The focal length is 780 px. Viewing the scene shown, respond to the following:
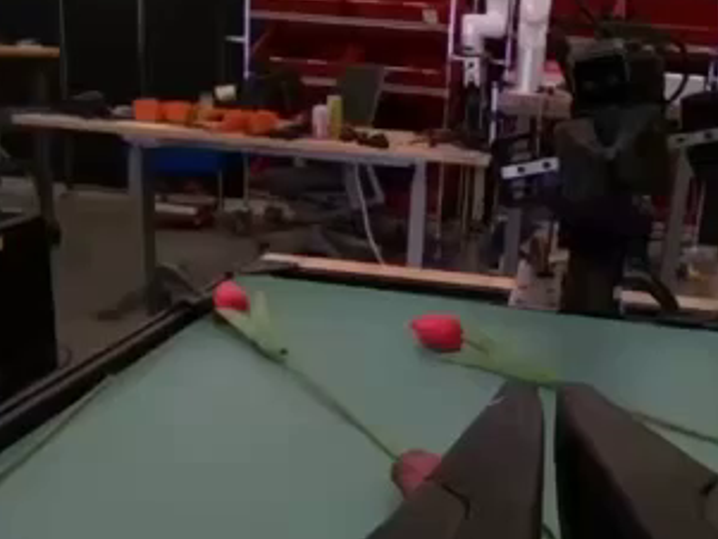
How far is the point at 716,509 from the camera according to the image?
0.064 metres

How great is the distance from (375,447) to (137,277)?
3482 mm

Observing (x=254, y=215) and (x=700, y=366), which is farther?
(x=254, y=215)

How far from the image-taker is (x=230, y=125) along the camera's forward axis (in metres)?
3.140

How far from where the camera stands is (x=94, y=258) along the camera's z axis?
409.2cm

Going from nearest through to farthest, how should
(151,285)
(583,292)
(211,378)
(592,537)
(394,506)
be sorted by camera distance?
(592,537) → (394,506) → (211,378) → (583,292) → (151,285)

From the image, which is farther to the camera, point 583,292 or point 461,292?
point 461,292

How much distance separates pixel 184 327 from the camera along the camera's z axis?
2.355 ft

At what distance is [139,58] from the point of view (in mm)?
4943

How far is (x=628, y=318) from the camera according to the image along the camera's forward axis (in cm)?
74.0

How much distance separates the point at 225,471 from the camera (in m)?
0.485

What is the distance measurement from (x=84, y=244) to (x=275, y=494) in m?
4.153

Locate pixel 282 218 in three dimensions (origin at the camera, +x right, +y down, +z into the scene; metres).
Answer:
(-0.432, -0.302, 4.745)

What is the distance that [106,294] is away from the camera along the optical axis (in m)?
3.582

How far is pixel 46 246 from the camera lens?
106.51 inches

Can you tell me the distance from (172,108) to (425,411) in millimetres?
2933

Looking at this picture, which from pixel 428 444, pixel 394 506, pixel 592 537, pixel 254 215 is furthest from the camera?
pixel 254 215

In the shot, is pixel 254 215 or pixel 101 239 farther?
pixel 254 215

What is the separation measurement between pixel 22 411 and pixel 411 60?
404.7cm

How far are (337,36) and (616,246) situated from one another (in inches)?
155.98

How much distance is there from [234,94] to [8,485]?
3.170 metres

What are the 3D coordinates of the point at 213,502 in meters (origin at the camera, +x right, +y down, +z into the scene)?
(-0.080, 0.132, 0.451)

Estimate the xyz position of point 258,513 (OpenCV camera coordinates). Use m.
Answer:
(-0.054, 0.136, 0.439)
